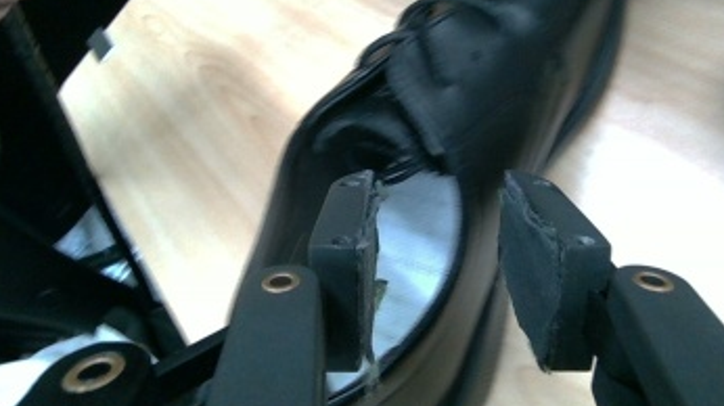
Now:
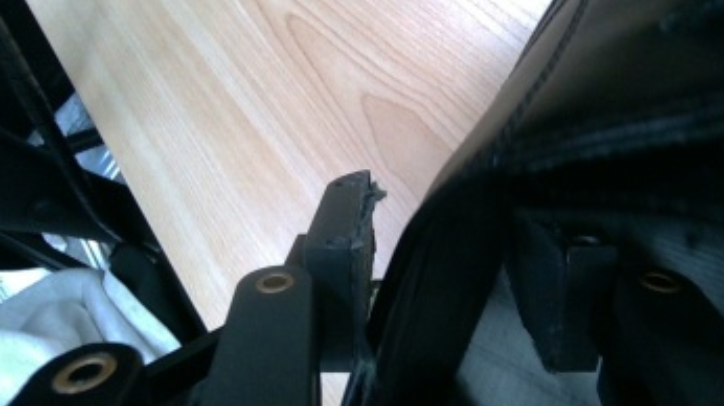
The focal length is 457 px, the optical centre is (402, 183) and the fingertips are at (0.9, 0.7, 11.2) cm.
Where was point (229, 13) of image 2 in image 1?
[213, 120]
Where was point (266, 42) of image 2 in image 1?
[238, 134]
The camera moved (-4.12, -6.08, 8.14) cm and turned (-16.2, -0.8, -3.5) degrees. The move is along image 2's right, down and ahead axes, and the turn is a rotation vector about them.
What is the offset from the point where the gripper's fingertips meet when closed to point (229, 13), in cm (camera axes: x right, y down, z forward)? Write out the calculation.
Same point in image 1: (213, 120)
Lens distortion: small
Without the rotation = (213, 120) rotated by (16.2, 0.8, 3.5) degrees = (213, -33)
Disparity in y = -33 - 13 = -46 px
Pixels from centre = -33 - 183 = -216 px
Depth = (focal length · move down - pixels from centre · move ahead) / disparity = (457 · (-6.08) - (-216) · 8.14) / (-46) = (-2778.56 - (-1758.24)) / (-46) = -1020.32 / (-46) = 22.2 cm
Right of the camera = (x - centre x) · depth / focal length = (229 - 402) · 22.2 / 457 = -8.4 cm
Down from the camera = (y - centre y) · depth / focal length = (13 - 183) · 22.2 / 457 = -8.3 cm
Offset = (right, down, depth) - fingertips = (-8.4, -8.3, 22.2) - (0.9, 0.7, 11.2) = (-9.3, -9.0, 11.0) cm
Between the fingers? no
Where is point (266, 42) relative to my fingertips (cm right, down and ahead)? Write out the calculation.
Same point in image 1: (238, 134)
Lens distortion: small
Without the rotation = (238, 134) rotated by (16.2, 0.8, 3.5) degrees = (240, -15)
Disparity in y = -15 - 42 = -57 px
Pixels from centre = -15 - 183 = -198 px
Depth = (focal length · move down - pixels from centre · move ahead) / disparity = (457 · (-6.08) - (-198) · 8.14) / (-57) = (-2778.56 - (-1611.72)) / (-57) = -1166.84 / (-57) = 20.5 cm
Right of the camera = (x - centre x) · depth / focal length = (266 - 402) · 20.5 / 457 = -6.1 cm
Down from the camera = (y - centre y) · depth / focal length = (42 - 183) · 20.5 / 457 = -6.3 cm
Offset = (right, down, depth) - fingertips = (-6.1, -6.3, 20.5) - (0.9, 0.7, 11.2) = (-7.0, -7.0, 9.3) cm
Between the fingers? no
